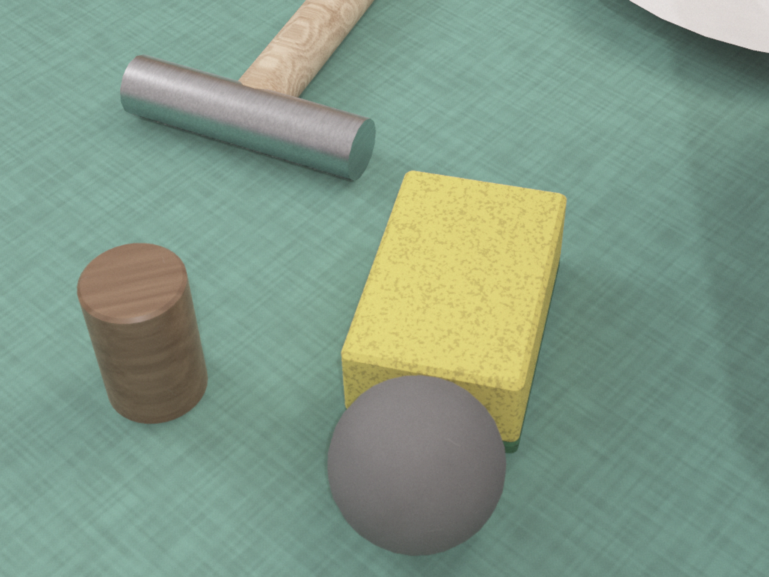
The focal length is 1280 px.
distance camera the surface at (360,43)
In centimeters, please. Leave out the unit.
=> 60.1
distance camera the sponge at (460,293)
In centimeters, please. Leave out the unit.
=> 44.1
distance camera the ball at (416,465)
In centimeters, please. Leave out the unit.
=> 37.8
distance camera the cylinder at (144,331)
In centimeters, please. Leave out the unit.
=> 41.7
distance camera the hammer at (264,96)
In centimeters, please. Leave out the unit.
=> 53.5
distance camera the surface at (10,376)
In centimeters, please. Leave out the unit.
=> 47.1
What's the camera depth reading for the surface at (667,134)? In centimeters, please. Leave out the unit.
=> 55.2
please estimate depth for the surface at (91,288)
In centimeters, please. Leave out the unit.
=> 42.2
